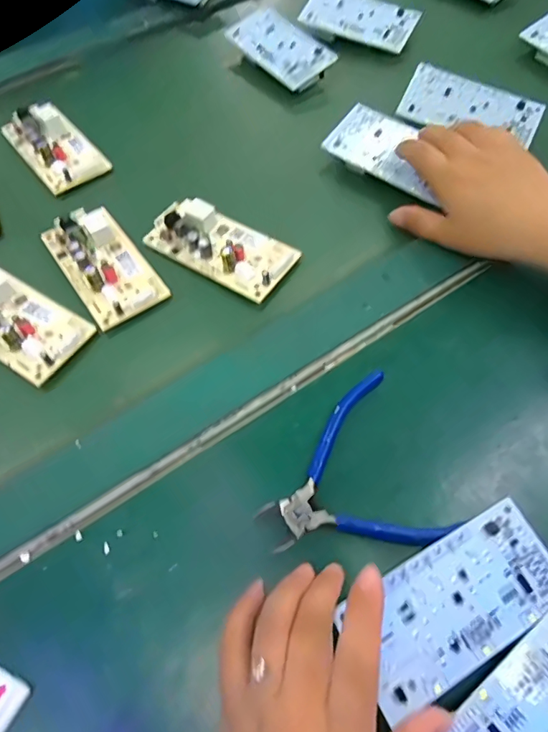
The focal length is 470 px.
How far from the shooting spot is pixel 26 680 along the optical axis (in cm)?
23.3

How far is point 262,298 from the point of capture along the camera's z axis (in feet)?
1.119

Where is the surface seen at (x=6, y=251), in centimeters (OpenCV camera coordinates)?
(-21.4, -9.1, 38.2)

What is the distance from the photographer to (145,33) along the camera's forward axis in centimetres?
51.5

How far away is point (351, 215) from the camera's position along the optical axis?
392 mm

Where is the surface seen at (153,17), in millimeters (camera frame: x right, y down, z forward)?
(-130, -376, 523)

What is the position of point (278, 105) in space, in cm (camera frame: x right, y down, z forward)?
(0.5, -24.5, 45.3)

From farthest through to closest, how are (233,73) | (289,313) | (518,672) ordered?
(233,73)
(289,313)
(518,672)

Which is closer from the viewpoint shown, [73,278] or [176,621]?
[176,621]

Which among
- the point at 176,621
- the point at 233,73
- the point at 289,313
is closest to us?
the point at 176,621

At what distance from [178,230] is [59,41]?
0.340 meters

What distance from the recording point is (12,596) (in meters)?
0.252

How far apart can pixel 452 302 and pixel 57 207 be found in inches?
13.00

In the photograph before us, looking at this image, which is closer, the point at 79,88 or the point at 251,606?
the point at 251,606

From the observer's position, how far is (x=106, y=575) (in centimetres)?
25.7

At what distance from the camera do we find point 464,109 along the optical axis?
0.407m

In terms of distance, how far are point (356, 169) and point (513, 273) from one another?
0.499ft

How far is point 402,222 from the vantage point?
0.360 m

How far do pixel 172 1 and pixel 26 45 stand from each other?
0.559 feet

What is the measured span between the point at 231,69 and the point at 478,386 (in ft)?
1.281

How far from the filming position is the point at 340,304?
33.6cm

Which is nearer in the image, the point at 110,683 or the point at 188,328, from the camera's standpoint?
the point at 110,683

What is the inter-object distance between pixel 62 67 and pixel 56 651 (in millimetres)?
538
